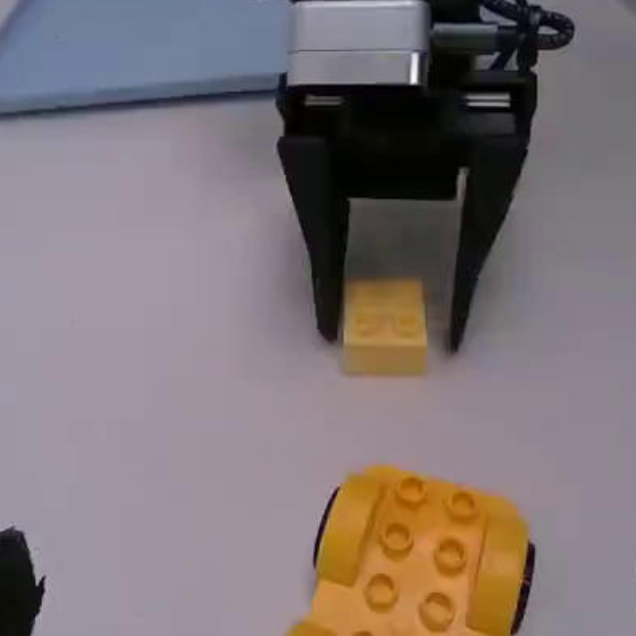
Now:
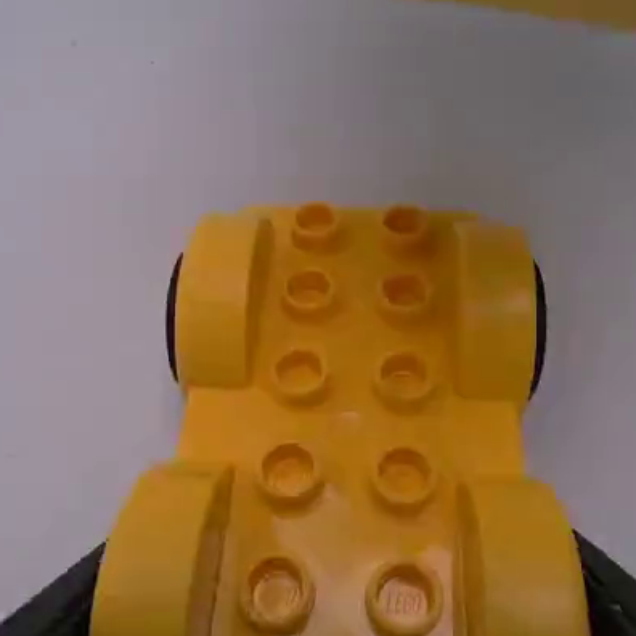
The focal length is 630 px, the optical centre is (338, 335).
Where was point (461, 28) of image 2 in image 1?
hidden
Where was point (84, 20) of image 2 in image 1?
[76, 301]
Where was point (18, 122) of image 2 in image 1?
[59, 394]
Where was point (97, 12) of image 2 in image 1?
[84, 293]
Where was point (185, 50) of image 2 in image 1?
[157, 314]
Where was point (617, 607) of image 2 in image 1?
on the gripper
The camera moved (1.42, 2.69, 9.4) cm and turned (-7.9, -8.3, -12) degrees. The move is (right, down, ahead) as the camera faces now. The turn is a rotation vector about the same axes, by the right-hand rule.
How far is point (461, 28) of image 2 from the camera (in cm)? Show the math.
In image 1: hidden, so can't triangulate
Depth ~ 19.6 cm
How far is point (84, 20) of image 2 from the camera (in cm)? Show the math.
In image 1: (76, 301)
Lens distortion: small
With the camera's turn undone = (76, 301) rotated by (7.9, 8.3, 12) degrees = (194, 173)
Parallax in y = 173 - 20 = 153 px
Pixels from centre = 173 - 335 = -162 px
Depth = (focal length * move down - pixels from centre * move ahead) / parallax = (630 * 2.69 - (-162) * 9.4) / 153 = (1694.7 - (-1522.8)) / 153 = 3217.5 / 153 = 21.0 cm
